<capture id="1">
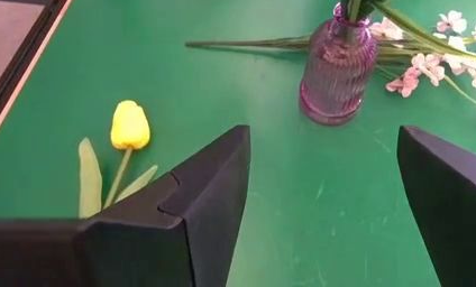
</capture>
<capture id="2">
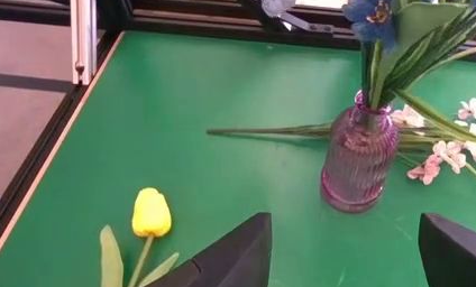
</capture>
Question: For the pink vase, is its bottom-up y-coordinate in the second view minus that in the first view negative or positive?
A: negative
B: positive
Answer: A

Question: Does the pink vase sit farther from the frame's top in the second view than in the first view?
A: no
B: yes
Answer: B

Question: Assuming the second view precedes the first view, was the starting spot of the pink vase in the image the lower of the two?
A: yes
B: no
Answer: A

